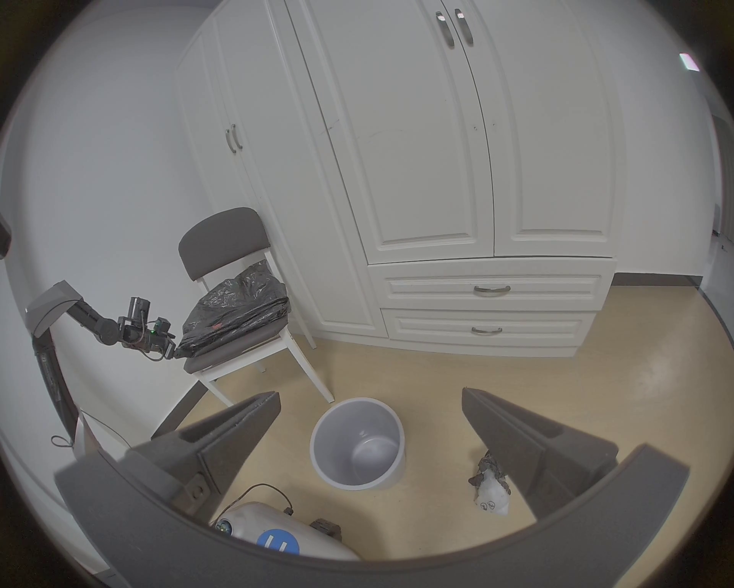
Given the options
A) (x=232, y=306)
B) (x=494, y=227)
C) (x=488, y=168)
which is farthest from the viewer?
(x=232, y=306)

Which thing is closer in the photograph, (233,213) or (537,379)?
(537,379)

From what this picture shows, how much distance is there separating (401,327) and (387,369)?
0.200 metres

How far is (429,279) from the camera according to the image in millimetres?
610

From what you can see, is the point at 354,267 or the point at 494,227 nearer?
the point at 494,227

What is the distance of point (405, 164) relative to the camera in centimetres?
44.8

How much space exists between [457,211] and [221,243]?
0.847 m

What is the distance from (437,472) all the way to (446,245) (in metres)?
0.668

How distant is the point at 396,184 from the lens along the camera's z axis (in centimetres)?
49.0

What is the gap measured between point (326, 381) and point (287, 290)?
0.480 metres

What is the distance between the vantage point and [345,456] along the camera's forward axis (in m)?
0.511

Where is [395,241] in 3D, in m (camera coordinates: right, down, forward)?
(0.090, -0.162, 0.592)

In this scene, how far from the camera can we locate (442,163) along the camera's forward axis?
0.414m

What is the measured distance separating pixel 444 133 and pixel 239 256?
81.9cm

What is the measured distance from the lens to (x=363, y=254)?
0.663 metres

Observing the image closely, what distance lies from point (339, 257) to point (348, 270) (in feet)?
0.180

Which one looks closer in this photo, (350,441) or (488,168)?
(488,168)

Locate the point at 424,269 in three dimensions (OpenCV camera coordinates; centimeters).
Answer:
(18.0, -7.9, 59.8)

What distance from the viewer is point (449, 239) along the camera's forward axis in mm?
524

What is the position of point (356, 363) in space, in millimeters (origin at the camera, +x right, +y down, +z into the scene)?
(-49, 320, 902)

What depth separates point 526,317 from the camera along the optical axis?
54.5 cm

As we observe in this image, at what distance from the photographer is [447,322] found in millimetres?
687

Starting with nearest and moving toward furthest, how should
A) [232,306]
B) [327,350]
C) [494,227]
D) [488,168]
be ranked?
[488,168]
[494,227]
[232,306]
[327,350]
